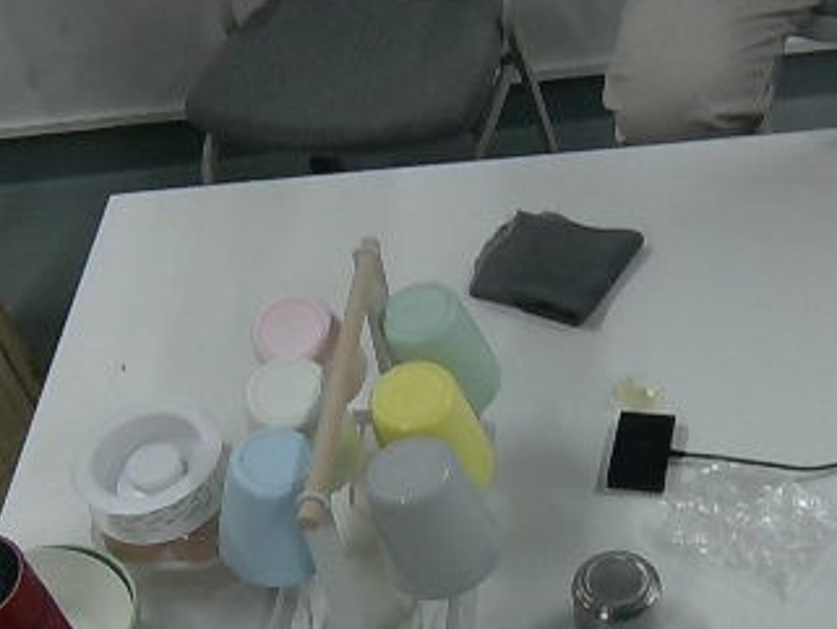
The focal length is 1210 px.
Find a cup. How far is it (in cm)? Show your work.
Position in the image: (418, 398)
Edge pixels: (373, 388), (488, 439)
Size in the image = sqrt((488 - 373)**2 + (439 - 388)**2) = 126 px
Actual size ~ 8.1 cm
Distance from the camera = focal length * actual size / size in the image = 1210 * 8.1 / 126 = 77.8 cm
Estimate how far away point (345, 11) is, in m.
2.182
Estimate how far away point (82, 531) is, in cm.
92.3
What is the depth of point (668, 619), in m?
0.810
